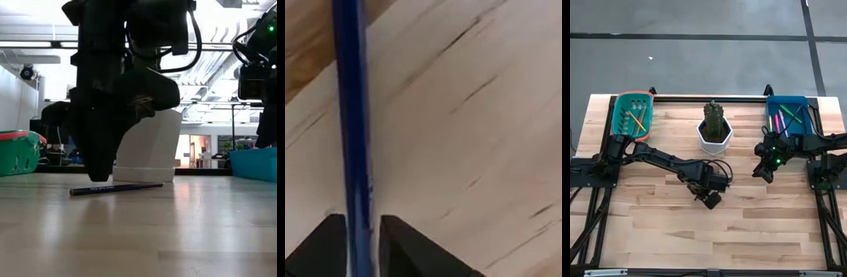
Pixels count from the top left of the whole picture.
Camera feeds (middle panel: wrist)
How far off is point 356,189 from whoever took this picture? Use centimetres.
Looks like 11.1 centimetres.

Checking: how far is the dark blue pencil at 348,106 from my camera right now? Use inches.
Looks like 4.1 inches.

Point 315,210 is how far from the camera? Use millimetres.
It's roughly 114 millimetres from the lens.

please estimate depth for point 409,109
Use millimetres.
Roughly 111 millimetres from the viewpoint.

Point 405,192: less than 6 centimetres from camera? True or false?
False

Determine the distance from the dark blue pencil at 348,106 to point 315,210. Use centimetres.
Looks like 3.1 centimetres.

